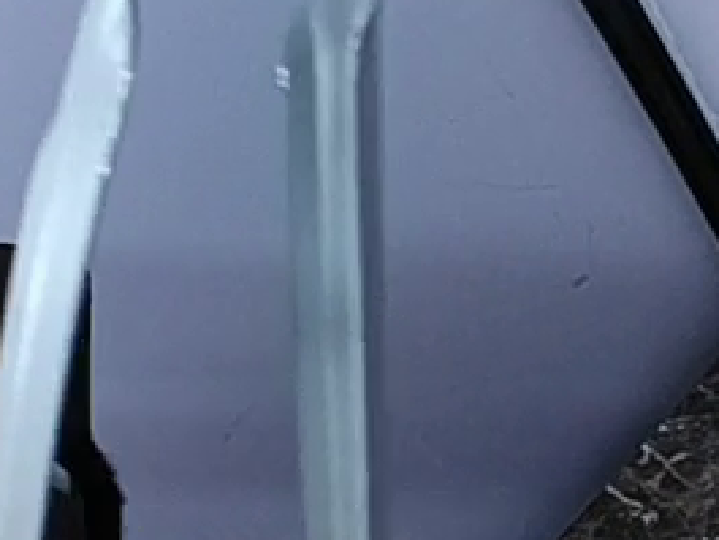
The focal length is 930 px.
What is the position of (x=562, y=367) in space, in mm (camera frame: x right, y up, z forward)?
(156, -76, 701)

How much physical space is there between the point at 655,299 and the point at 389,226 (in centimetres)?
24.4

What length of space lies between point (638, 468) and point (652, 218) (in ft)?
0.676

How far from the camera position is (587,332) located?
70.9 cm

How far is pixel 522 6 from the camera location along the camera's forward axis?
0.678m

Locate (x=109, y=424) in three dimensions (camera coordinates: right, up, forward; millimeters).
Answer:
(-160, -99, 578)

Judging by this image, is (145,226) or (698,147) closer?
(145,226)

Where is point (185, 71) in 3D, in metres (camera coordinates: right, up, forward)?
(-0.113, 0.127, 0.583)

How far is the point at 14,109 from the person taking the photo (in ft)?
1.787

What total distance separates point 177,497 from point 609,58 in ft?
1.527

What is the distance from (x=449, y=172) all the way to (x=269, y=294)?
0.157 meters

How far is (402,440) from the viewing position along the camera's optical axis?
654 mm

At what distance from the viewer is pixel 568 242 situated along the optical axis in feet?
2.297

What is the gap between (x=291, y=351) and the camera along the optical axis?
0.620m

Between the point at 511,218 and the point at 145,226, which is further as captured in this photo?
the point at 511,218

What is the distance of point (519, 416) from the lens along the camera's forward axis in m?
0.688

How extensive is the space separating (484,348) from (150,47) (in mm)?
318

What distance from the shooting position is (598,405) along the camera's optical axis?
0.714 meters

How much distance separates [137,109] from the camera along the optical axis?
0.573 metres

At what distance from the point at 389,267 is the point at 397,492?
0.529 feet
